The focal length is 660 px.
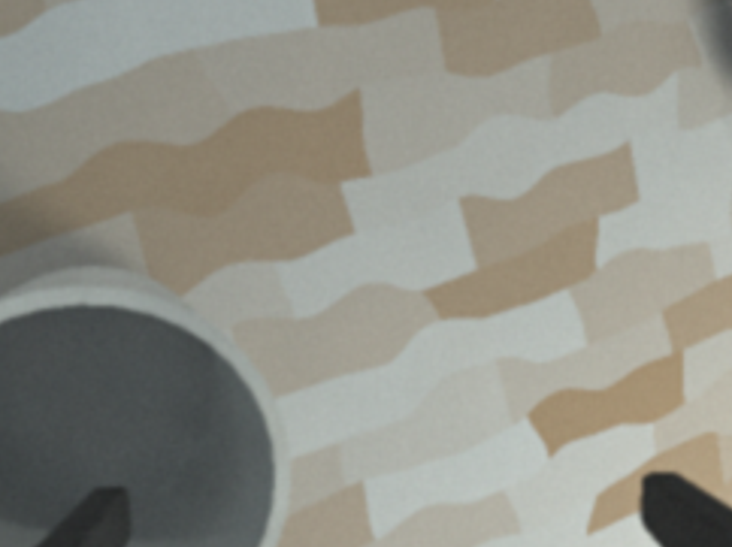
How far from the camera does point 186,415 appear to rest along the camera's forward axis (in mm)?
190

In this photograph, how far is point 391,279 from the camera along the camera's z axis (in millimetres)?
217

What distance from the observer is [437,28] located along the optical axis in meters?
0.218

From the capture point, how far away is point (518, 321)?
236 millimetres

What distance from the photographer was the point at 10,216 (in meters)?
0.173

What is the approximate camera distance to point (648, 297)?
10.11 inches

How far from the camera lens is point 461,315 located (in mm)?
227

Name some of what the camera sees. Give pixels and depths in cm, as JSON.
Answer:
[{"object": "mug", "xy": [37, 457], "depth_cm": 17.5}]
